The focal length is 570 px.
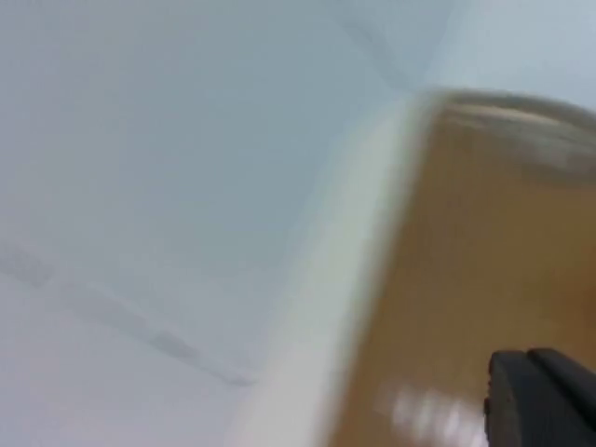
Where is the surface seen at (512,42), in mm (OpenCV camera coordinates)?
(239, -217, 653)

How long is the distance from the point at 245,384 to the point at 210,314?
0.089 meters

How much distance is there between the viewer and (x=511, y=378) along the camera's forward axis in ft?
0.346

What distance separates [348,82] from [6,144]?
359 millimetres

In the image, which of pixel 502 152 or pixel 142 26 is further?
pixel 502 152

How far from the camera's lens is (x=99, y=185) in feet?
1.466

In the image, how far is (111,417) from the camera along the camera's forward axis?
478 millimetres

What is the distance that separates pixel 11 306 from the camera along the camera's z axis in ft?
1.362

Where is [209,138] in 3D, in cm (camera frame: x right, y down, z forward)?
(-8.2, -8.5, 51.1)

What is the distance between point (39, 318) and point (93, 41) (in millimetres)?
212

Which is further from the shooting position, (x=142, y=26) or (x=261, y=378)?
(x=261, y=378)

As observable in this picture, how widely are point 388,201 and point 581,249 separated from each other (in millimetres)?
226

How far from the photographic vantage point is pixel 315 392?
56.4cm

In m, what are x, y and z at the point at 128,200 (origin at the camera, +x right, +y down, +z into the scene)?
(-0.140, -0.027, 0.465)

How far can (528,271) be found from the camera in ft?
1.621

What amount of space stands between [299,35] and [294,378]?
1.138 ft

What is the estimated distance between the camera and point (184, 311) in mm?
514

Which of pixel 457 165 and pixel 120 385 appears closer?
pixel 120 385

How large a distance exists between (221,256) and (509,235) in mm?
267

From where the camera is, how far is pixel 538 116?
57.5 centimetres

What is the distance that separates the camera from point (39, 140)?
41.3 cm
